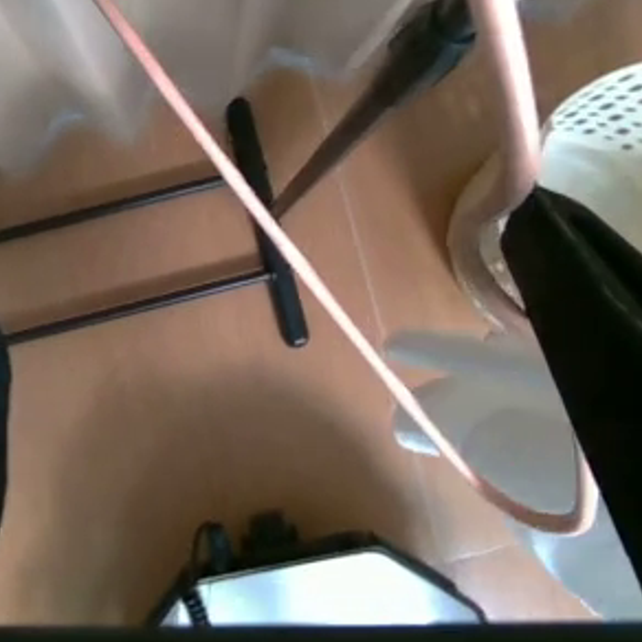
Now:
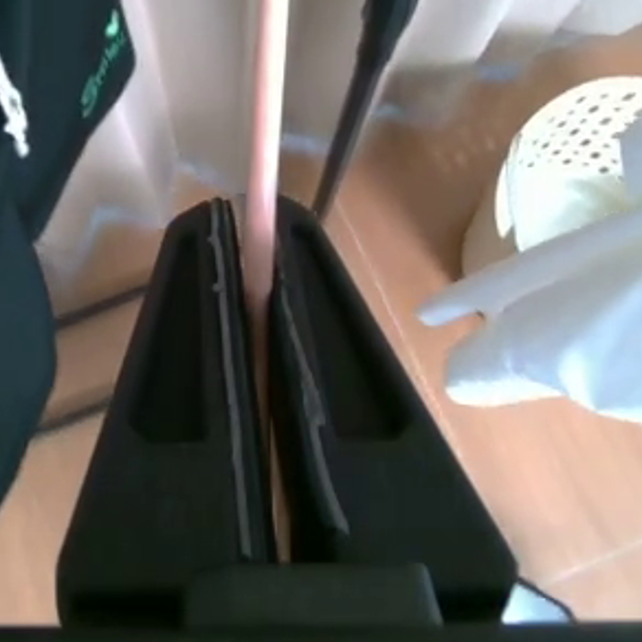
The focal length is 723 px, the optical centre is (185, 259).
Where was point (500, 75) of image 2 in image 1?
[544, 12]
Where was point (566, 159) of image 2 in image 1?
[588, 129]
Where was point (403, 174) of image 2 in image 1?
[407, 115]
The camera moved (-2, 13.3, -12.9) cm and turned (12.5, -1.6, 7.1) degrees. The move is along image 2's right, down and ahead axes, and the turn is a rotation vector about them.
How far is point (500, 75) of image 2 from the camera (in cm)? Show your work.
Match in image 1: (544, 12)
Lens distortion: small
Without the rotation = (544, 12) rotated by (-12.5, 1.6, -7.1) degrees = (527, 135)
Shift in y = 135 - 75 = 60 px
Pixels from centre = 135 - 259 = -124 px
Depth = (focal length · move down - pixels from centre · move ahead) / shift = (723 · 13.3 - (-124) · (-12.9)) / 60 = (9615.9 - 1599.6) / 60 = 8016.3 / 60 = 133.6 cm
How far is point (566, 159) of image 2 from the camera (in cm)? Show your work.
Match in image 1: (588, 129)
Lens distortion: small
Without the rotation = (588, 129) rotated by (-12.5, 1.6, -7.1) degrees = (596, 237)
Shift in y = 237 - 159 = 78 px
Pixels from centre = 237 - 259 = -22 px
Depth = (focal length · move down - pixels from centre · move ahead) / shift = (723 · 13.3 - (-22) · (-12.9)) / 78 = (9615.9 - 283.8) / 78 = 9332.1 / 78 = 119.6 cm
